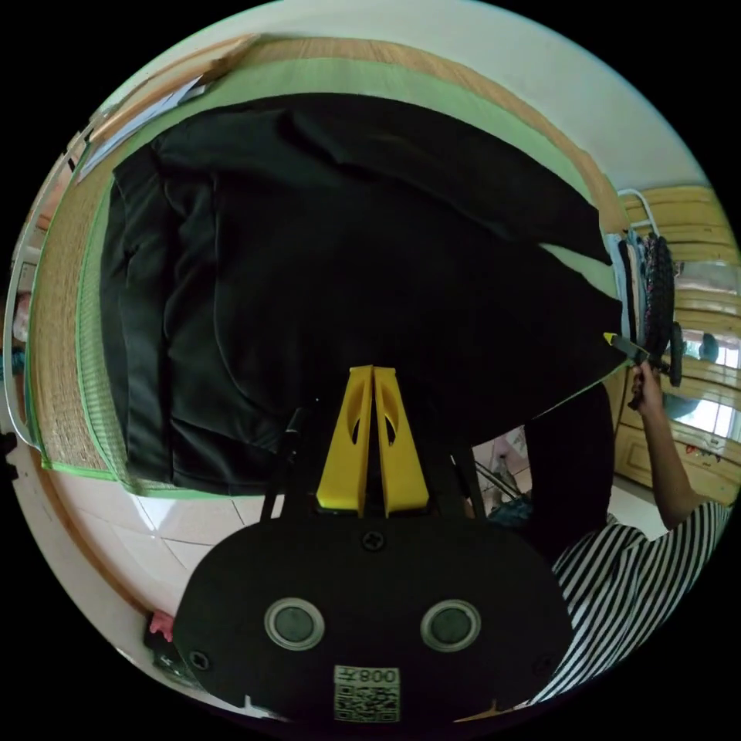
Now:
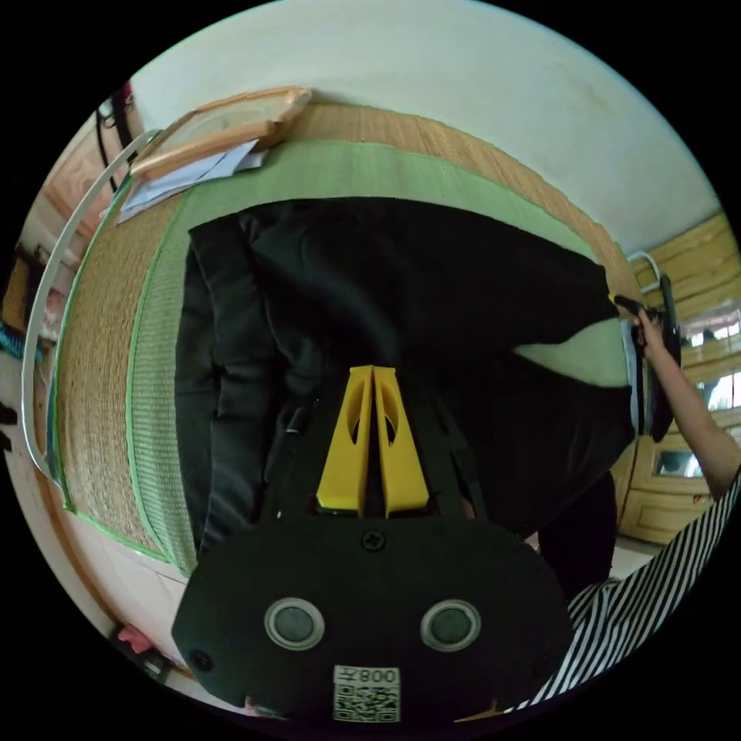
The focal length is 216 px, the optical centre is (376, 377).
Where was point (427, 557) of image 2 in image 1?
on the gripper
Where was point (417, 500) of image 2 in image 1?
on the gripper
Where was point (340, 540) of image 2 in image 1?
on the gripper
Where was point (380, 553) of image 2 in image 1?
on the gripper
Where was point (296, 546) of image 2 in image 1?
on the gripper
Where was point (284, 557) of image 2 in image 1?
on the gripper
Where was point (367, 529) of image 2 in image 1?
on the gripper
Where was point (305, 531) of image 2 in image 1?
on the gripper
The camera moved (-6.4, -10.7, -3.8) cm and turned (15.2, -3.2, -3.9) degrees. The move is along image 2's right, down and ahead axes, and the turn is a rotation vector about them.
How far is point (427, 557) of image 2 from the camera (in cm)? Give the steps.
In image 1: it moves with the camera, so can't triangulate
Depth by eye ≈ 4.2 cm
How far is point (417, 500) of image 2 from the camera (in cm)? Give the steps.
In image 1: it moves with the camera, so can't triangulate
Depth by eye ≈ 6.2 cm
